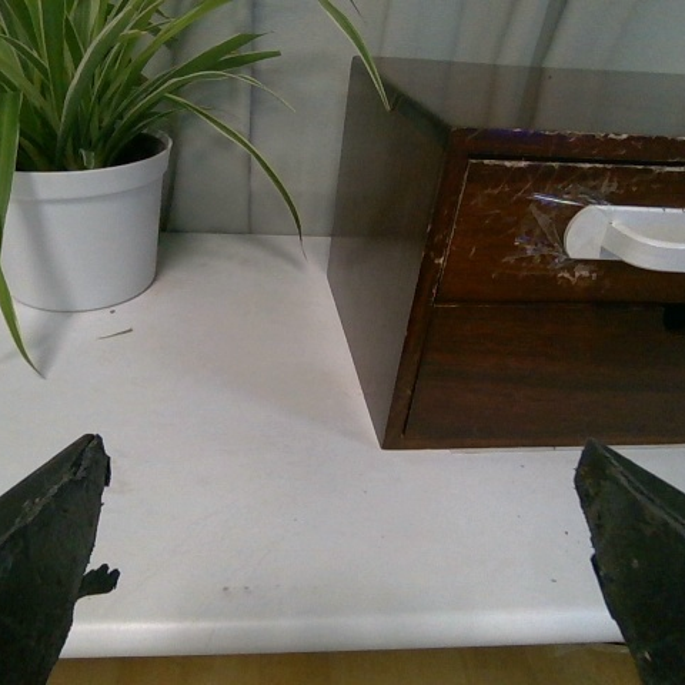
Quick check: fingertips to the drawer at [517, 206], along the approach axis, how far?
~20.4 cm.

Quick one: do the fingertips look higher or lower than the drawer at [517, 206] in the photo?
Lower.

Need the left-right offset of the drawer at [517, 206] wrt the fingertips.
Right by 10.8 cm.

